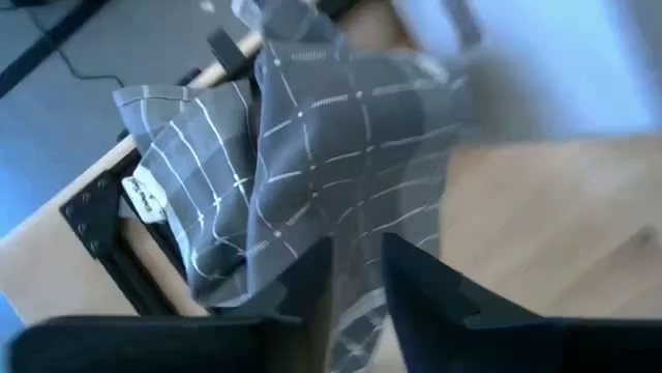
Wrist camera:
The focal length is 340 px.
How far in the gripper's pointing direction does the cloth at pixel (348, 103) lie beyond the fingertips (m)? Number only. 0.024
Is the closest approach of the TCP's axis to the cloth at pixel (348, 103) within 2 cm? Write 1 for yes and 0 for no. 0
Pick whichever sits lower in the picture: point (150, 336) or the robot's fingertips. point (150, 336)
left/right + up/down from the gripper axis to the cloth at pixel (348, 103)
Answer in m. 0.005 left, 0.044 up
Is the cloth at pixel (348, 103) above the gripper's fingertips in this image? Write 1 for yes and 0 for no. 1
